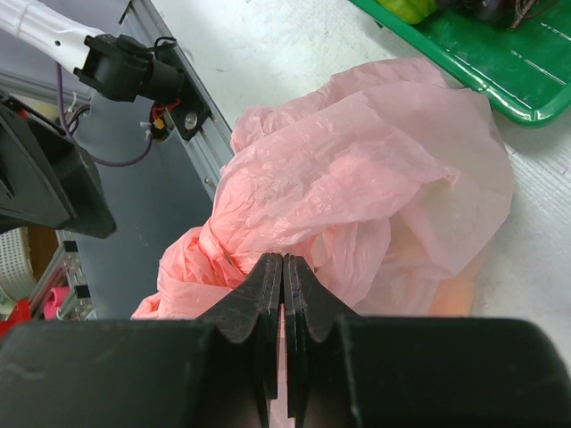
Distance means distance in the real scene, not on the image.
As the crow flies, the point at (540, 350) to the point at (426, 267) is one hundred eighty-nine millimetres.
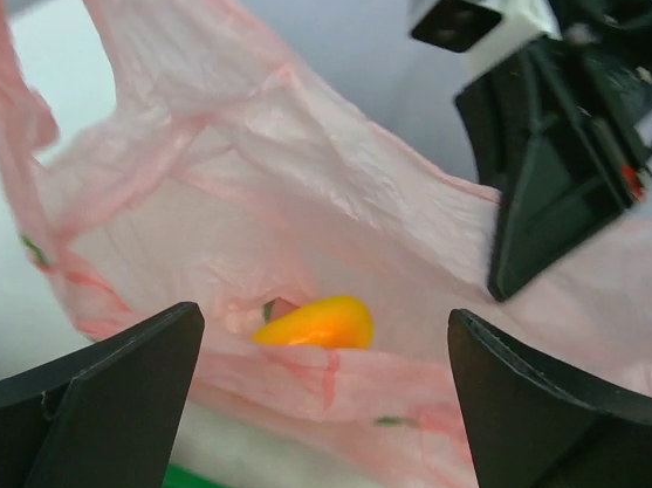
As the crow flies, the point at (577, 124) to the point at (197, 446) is three hundred fourteen millimetres.
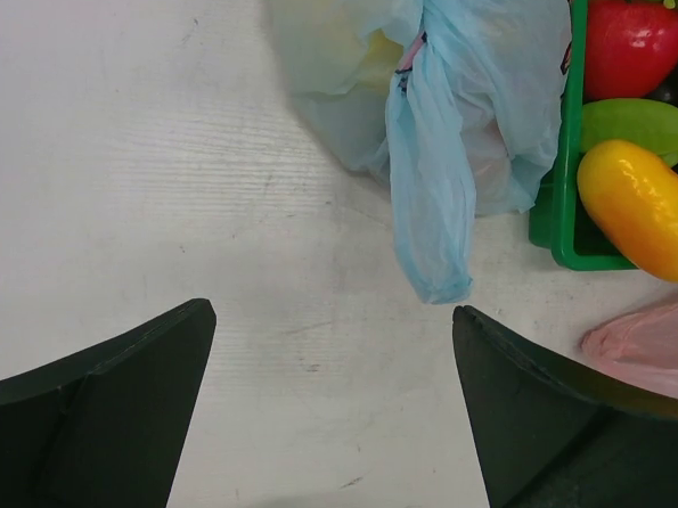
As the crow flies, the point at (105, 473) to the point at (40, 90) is three hundred eight millimetres.
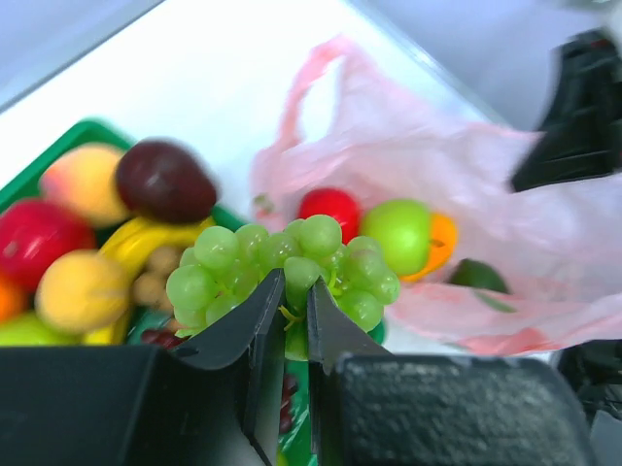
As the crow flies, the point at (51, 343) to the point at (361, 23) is five hundred seventy-seven millimetres.
